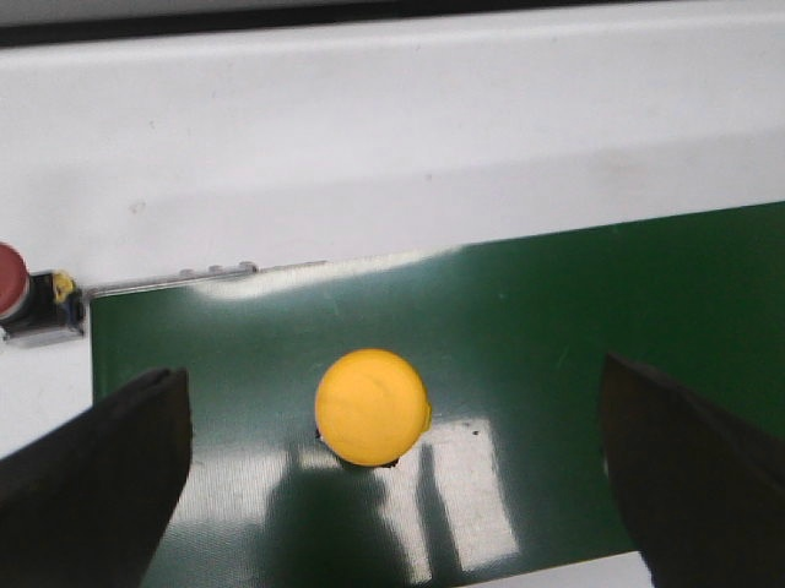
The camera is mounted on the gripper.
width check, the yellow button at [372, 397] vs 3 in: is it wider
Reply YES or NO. NO
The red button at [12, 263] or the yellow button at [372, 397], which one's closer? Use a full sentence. Measured from the camera, the closer of the yellow button at [372, 397] and the red button at [12, 263] is the yellow button.
